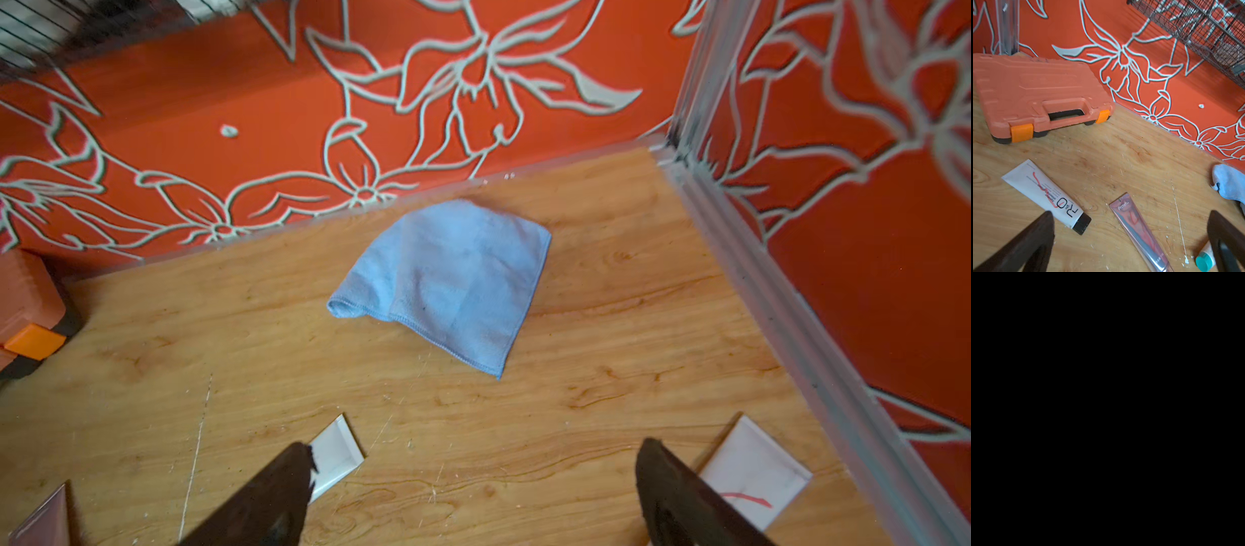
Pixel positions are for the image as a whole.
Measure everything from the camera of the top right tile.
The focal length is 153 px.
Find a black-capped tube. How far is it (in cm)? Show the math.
Position in the image: (1048, 195)
Opposite edges: (1014, 168), (1089, 222)
Size in pixels = sqrt((1089 - 1014)**2 + (222 - 168)**2) = 92 px
True size ~ 16.0 cm
Distance from the camera = focal length * true size / size in pixels = 153 * 16.0 / 92 = 26.6 cm
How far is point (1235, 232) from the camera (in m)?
0.074
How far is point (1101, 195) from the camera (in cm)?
31.9
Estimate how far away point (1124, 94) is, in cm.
53.8
